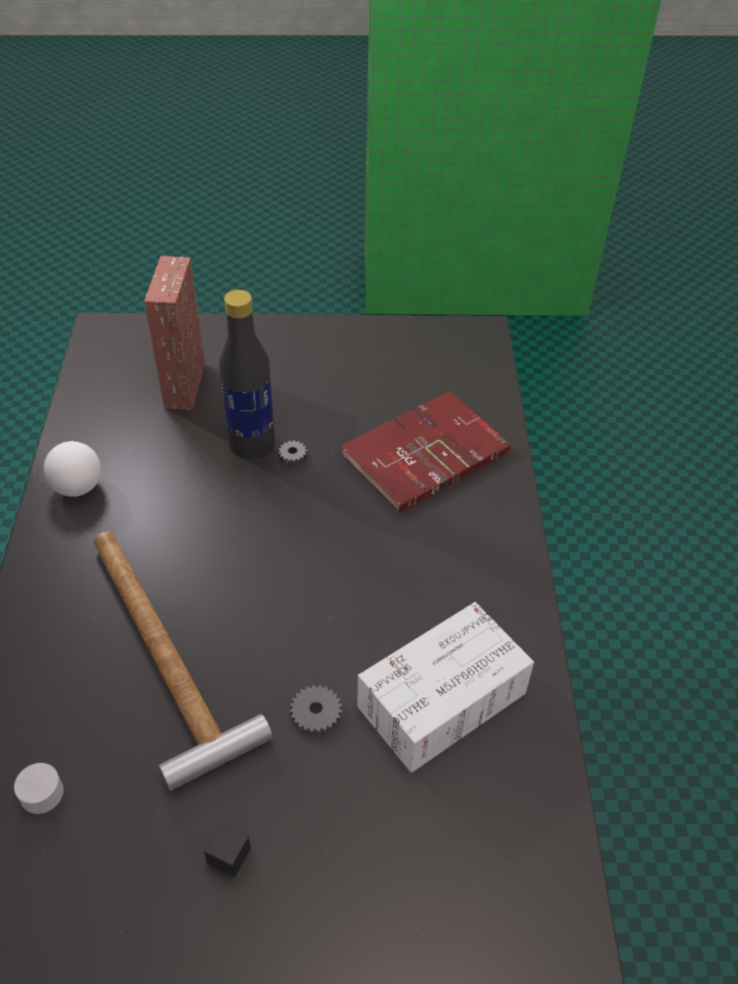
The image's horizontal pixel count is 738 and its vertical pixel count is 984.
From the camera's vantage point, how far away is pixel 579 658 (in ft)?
6.10

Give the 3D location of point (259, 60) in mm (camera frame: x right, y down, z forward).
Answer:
(-402, -1591, 3565)

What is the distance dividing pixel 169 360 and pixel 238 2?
2.91 meters

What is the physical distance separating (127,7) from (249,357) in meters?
3.08

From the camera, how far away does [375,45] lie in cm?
203.9

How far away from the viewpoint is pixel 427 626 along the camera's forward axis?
1077mm

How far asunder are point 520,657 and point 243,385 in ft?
1.49

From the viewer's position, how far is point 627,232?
2.85 metres

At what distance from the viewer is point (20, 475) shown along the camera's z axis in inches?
84.69

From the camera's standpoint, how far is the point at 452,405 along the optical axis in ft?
4.26

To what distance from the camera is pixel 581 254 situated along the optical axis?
2.43 m

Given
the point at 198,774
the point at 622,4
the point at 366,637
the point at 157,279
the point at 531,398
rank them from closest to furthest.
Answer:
the point at 198,774, the point at 366,637, the point at 157,279, the point at 622,4, the point at 531,398

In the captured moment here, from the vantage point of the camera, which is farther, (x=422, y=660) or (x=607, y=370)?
(x=607, y=370)

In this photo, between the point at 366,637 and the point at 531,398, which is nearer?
the point at 366,637

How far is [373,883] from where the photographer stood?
886 millimetres

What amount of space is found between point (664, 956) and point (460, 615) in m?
0.85

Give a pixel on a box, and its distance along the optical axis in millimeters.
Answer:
(443,685), 955 millimeters

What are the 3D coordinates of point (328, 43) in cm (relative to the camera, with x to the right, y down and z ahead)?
(-15.5, -170.0, 367.0)
